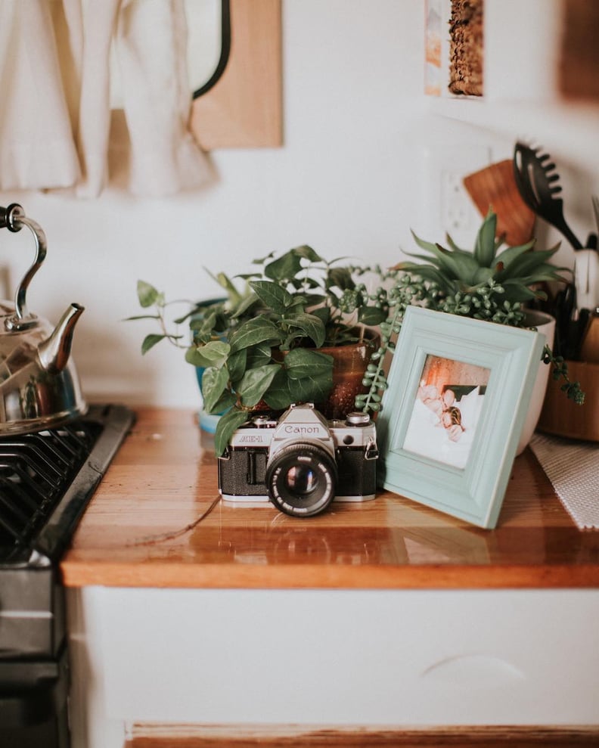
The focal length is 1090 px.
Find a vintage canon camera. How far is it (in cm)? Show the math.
Pixel: (300, 460)
Edges: (218, 468), (377, 454)
Span in the image = sqrt((377 - 218)^2 + (468 - 454)^2) = 160 px
Actual span ≈ 14.5 cm
Distance = focal length * actual span / span in the image = 1090 * 14.5 / 160 = 98.8 cm
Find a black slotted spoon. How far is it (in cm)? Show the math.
Pixel: (541, 188)
Edges: (517, 142), (575, 249)
Span in the image = sqrt((575 - 517)^2 + (249 - 142)^2) = 122 px
Actual span ≈ 13.2 cm
Distance = focal length * actual span / span in the image = 1090 * 13.2 / 122 = 117.9 cm
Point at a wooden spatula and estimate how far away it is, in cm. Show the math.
Pixel: (502, 201)
Edges: (481, 169), (526, 241)
Span in the image = sqrt((526 - 481)^2 + (241 - 169)^2) = 85 px
Actual span ≈ 9.4 cm
Distance = focal length * actual span / span in the image = 1090 * 9.4 / 85 = 120.5 cm
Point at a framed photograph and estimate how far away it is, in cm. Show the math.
Pixel: (455, 412)
Edges: (440, 510), (469, 318)
Span in the image = sqrt((469 - 440)^2 + (510 - 318)^2) = 194 px
Actual span ≈ 17.8 cm
Distance = focal length * actual span / span in the image = 1090 * 17.8 / 194 = 100.0 cm
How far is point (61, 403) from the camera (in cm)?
107.9
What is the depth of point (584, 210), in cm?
123.6
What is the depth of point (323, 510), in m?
0.984
